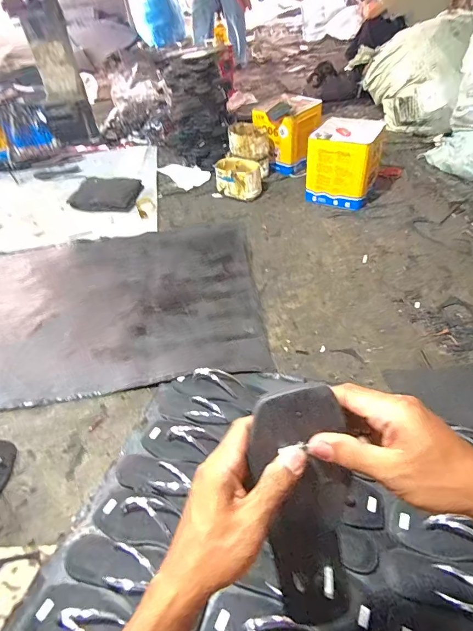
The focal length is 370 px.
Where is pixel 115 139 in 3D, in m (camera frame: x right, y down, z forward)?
(-0.662, -0.966, 2.004)

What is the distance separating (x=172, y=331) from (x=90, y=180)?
3.166 feet

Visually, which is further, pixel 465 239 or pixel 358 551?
pixel 465 239

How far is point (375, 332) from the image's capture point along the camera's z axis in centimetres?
98.1

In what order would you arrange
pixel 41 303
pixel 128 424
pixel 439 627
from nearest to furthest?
pixel 439 627 < pixel 128 424 < pixel 41 303

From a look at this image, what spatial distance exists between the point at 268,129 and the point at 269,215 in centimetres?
42.2

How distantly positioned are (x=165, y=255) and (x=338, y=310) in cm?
61.3

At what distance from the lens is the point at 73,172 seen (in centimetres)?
174.7

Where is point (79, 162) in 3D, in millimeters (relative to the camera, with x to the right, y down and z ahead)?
(-781, -759, 1819)

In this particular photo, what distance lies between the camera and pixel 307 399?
0.300 meters

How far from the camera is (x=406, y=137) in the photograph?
1.750 m

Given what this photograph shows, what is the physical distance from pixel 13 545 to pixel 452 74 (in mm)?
2212

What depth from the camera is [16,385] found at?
945 millimetres

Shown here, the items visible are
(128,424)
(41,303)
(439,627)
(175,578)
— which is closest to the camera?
(175,578)

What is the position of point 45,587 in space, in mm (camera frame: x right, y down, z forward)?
(-312, 444, 597)

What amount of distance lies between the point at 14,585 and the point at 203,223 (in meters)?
1.165

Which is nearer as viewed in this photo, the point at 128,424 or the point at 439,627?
the point at 439,627

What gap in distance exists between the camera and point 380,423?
284mm

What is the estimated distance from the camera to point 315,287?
1.123m

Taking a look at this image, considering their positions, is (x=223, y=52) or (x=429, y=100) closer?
(x=429, y=100)

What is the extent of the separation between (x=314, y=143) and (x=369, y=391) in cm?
127.0

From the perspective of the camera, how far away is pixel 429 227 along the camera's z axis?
126.3 cm

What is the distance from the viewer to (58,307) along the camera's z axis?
112.1 cm
